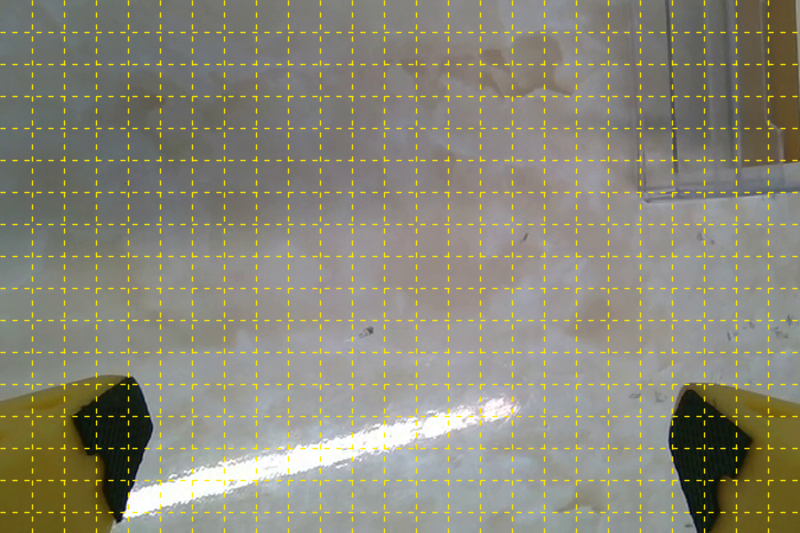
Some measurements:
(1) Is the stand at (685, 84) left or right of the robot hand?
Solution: right
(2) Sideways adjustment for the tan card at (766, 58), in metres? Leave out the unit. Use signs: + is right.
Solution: 0.139
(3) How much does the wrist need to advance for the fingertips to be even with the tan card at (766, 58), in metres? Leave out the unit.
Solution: 0.143
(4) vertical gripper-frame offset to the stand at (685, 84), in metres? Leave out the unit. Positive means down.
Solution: -0.013
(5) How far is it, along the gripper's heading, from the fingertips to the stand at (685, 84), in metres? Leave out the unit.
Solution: 0.195
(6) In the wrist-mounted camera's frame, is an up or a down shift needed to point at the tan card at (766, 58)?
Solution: up
